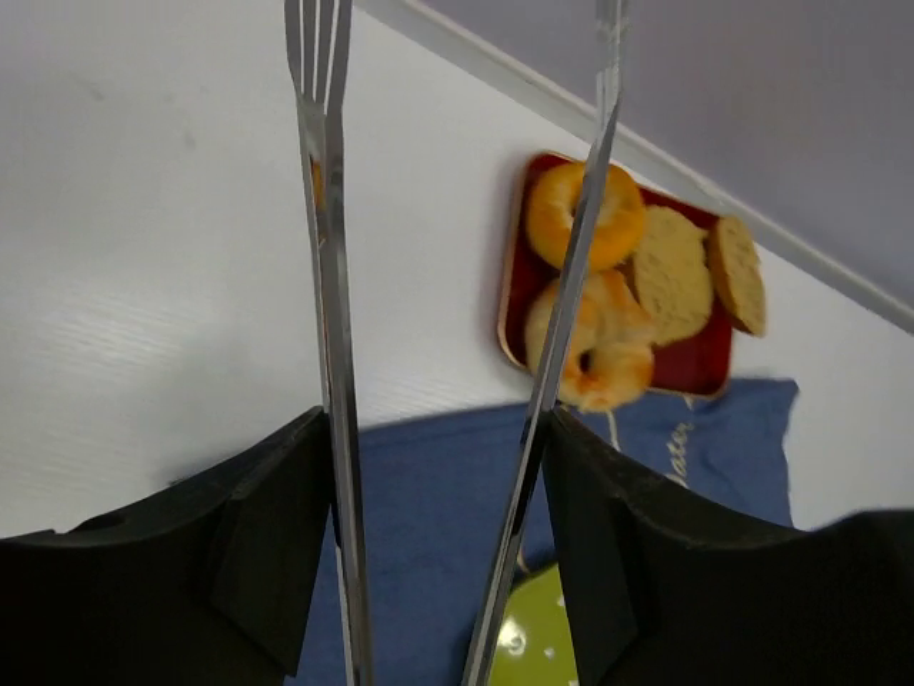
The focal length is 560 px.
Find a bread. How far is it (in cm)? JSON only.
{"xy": [731, 246], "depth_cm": 47.2}
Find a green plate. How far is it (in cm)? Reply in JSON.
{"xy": [534, 653], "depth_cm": 41.5}
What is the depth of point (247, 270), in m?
0.343
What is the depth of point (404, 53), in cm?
39.2
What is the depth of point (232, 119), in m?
0.342
